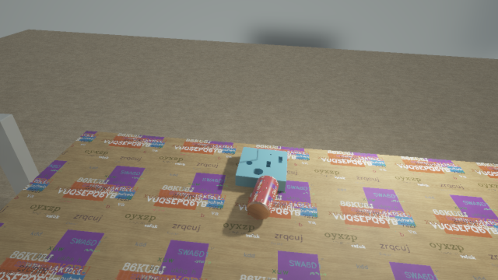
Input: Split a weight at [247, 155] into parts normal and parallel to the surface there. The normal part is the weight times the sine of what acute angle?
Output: 90 degrees
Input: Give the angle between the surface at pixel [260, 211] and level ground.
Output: 90 degrees
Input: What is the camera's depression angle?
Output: 33 degrees
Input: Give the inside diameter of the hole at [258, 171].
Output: 3.3 cm
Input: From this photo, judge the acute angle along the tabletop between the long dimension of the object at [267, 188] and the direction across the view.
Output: 74 degrees
